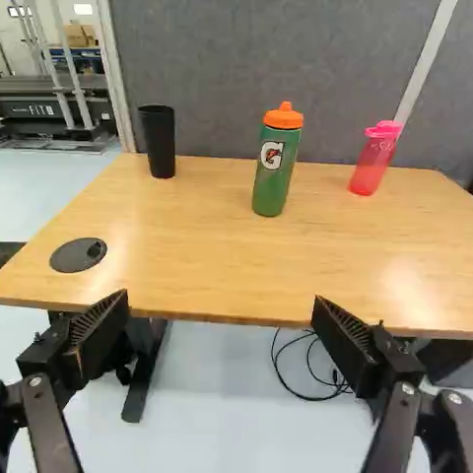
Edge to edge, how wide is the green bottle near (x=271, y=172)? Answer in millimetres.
Approx. 70 millimetres.
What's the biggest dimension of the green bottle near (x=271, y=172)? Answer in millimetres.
Approx. 216 millimetres.
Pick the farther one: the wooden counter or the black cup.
The black cup.
